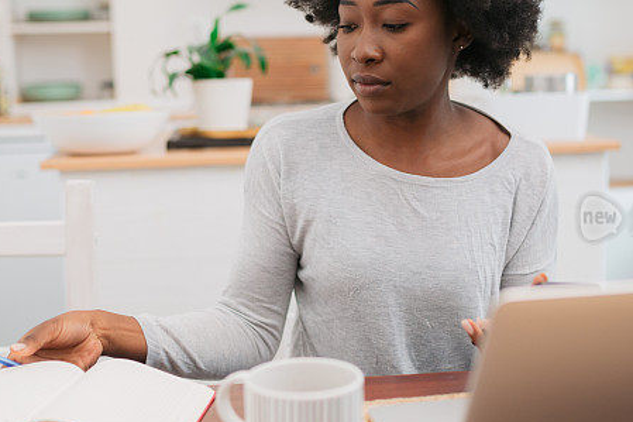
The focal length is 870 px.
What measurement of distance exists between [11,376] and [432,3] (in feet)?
2.38

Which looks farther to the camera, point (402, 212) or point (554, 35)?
point (554, 35)

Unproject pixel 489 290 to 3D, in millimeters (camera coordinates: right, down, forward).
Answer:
(249, 113, 1242)

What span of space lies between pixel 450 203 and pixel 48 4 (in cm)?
374

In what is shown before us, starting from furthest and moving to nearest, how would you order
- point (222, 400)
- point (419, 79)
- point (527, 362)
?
point (419, 79) → point (222, 400) → point (527, 362)

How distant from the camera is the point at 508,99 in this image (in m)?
2.47

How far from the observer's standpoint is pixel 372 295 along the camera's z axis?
121 centimetres

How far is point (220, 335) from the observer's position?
1.15 meters

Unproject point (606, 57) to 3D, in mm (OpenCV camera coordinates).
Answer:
(1427, -755, 4260)

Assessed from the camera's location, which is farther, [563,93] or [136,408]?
[563,93]

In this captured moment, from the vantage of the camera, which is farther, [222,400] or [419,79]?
[419,79]

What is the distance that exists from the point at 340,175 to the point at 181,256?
1.12 meters

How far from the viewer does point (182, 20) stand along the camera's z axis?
14.5ft

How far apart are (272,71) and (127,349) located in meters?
3.47

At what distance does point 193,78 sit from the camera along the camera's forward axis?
2.43 meters

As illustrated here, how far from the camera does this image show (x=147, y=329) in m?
1.05

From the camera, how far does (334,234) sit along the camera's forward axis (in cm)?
122

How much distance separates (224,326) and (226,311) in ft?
0.14

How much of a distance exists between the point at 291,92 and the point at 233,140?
2.02m

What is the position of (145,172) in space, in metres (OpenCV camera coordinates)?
(-0.44, -0.10, 2.26)

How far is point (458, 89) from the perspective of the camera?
3346 millimetres

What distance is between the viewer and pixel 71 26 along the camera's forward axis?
4.25 metres

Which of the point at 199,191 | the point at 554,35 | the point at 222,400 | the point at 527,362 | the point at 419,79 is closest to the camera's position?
the point at 527,362
